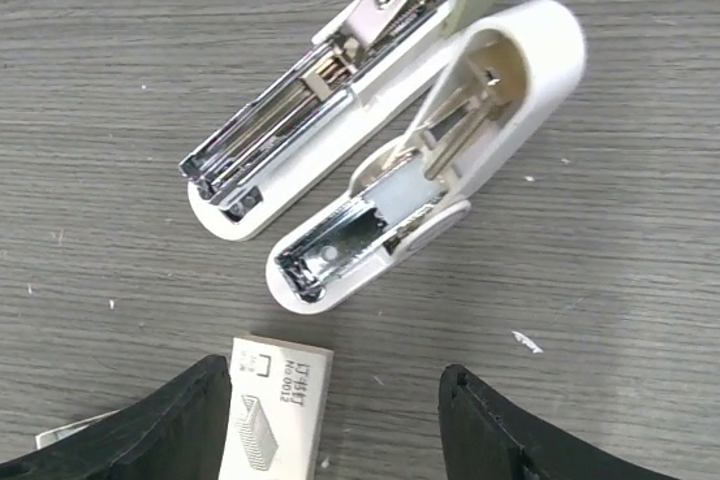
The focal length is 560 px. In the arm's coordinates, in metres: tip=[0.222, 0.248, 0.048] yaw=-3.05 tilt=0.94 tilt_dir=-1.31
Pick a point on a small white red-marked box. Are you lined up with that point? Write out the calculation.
Small white red-marked box: at (280, 371)
Going straight down, the gripper lands at: (358, 370)
Offset right in the image ~ -0.021 m
Offset up in the image ~ 0.000 m
Image right, in the arm's axes = (cos(yaw), sin(yaw)) = (cos(-3.05), sin(-3.05)) = (-0.996, -0.091)
Image up, in the arm's axes = (-sin(yaw), cos(yaw)) = (0.091, -0.996)
Move = offset right * image right + offset up * image up = -0.021 * (-0.996, -0.091) + 0.000 * (0.091, -0.996) = (0.021, 0.002) m
Goal = tip + move = (0.222, 0.248) + (0.021, 0.002) = (0.243, 0.250) m
Distance to move = sqrt(0.021**2 + 0.002**2) = 0.021 m
Lined up (within 0.02 m)? 0.021 >= 0.02, so no
